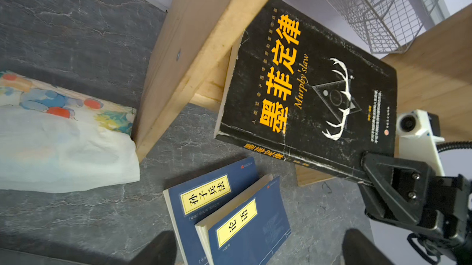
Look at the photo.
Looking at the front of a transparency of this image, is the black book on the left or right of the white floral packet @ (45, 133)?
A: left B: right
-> B
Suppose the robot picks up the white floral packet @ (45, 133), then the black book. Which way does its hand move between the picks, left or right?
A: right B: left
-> A
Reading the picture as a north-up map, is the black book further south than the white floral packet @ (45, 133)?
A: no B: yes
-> A
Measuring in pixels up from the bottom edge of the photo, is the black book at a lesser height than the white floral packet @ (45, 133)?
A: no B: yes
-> A
